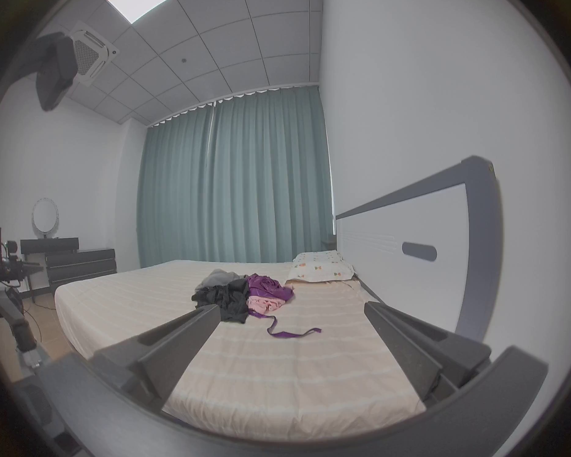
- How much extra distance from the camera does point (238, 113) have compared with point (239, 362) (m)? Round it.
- Around 1.7 m
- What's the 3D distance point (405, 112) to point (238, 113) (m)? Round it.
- Around 2.5 m
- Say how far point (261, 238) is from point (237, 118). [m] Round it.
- Around 1.8 m
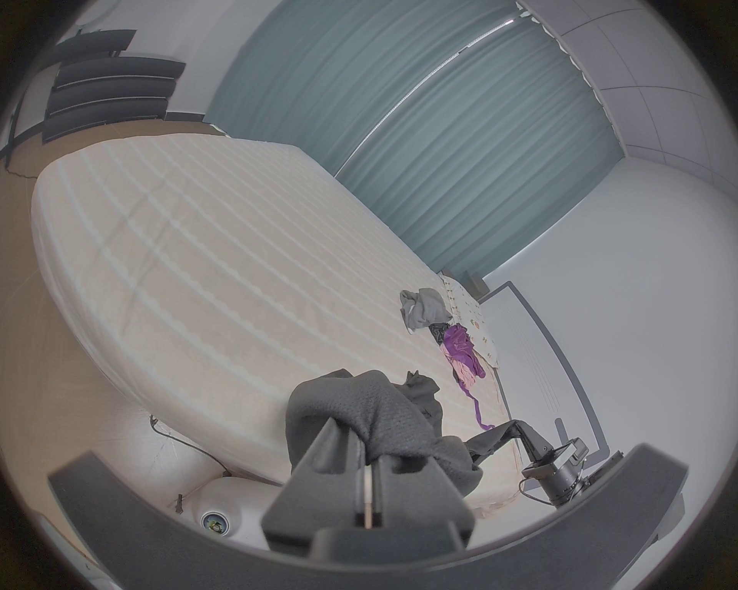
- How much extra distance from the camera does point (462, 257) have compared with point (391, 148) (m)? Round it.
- Around 0.5 m
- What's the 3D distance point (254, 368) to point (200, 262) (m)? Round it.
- Around 0.2 m
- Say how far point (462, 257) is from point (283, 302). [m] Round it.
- Around 1.9 m
